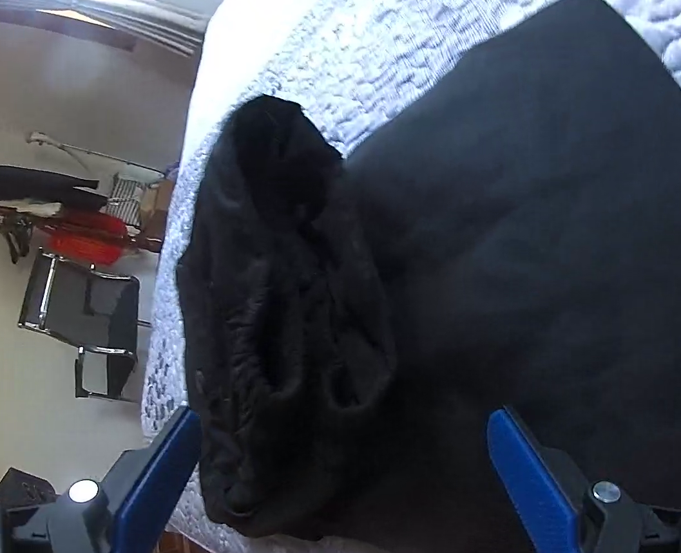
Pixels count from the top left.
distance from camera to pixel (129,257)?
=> 2.320 m
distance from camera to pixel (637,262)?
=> 0.090 m
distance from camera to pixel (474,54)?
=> 0.149 m
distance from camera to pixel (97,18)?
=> 1.477 m
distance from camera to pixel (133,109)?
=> 2.232 m
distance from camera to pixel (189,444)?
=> 0.100 m
